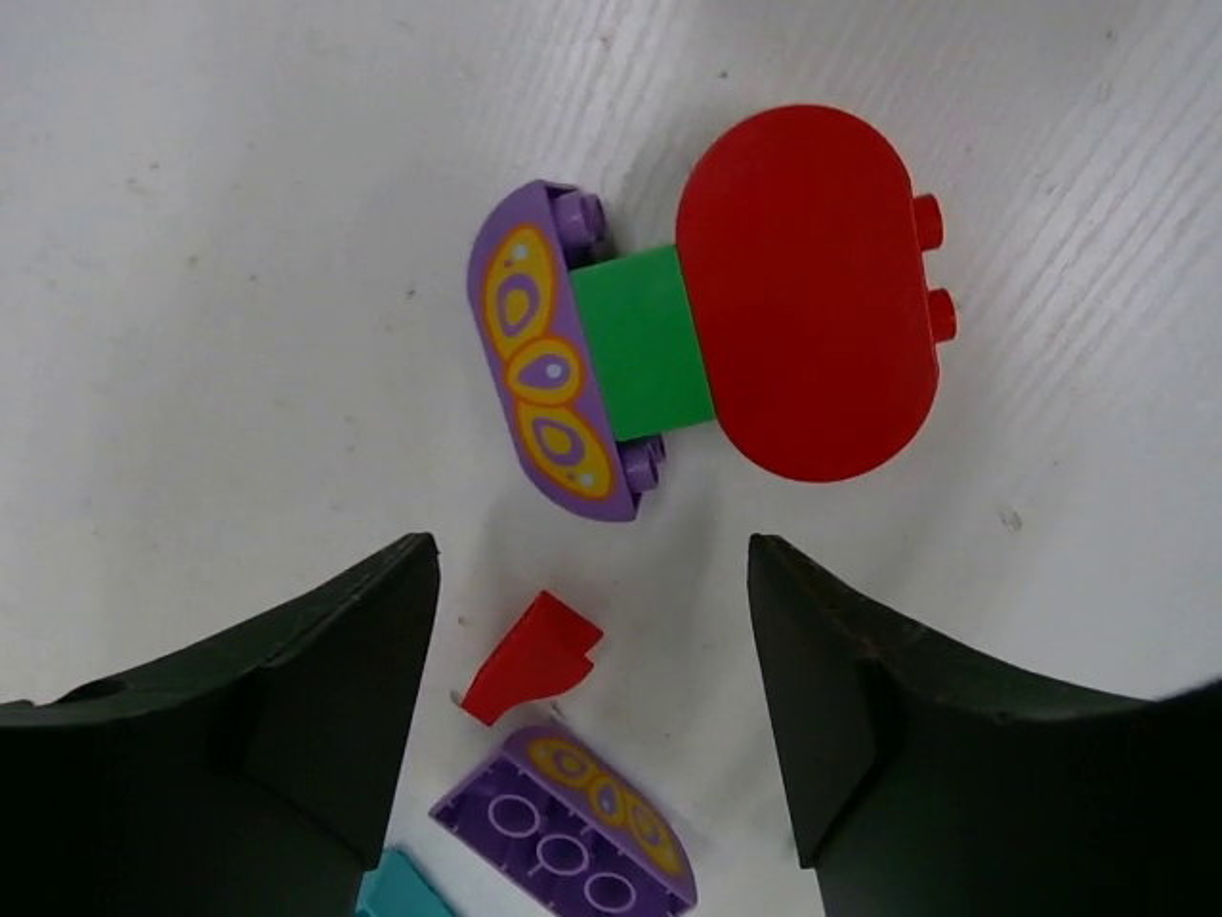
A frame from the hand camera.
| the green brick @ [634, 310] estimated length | 3.1cm. |
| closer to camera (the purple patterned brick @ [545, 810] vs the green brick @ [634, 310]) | The green brick. |
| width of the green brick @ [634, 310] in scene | 1.8cm. |
